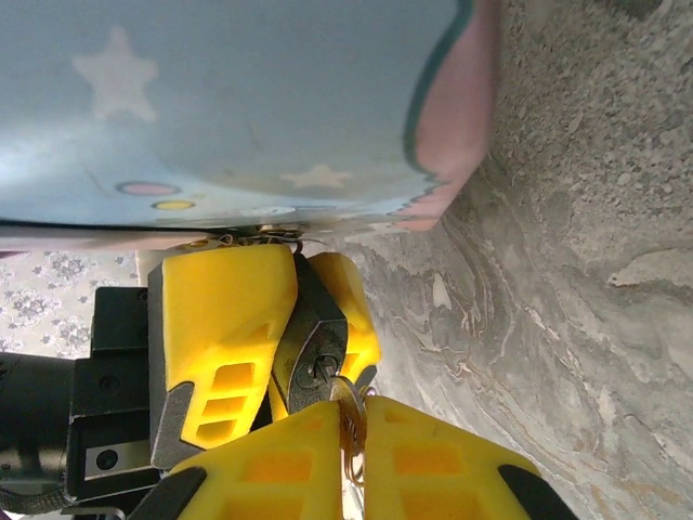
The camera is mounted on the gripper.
Input: What's the range from the camera to the key at (347, 395)?
Output: 87 millimeters.
Input: What's the range from the camera to the spot at (171, 367)?
Output: 95 millimeters.
Input: What's the range from the camera to the padlock at (314, 345)?
Output: 95 millimeters.
Input: What's the range from the camera to the spot at (246, 307)?
Output: 95 millimeters.
Input: What's the range from the camera to the spot at (275, 430)?
Output: 75 millimeters.
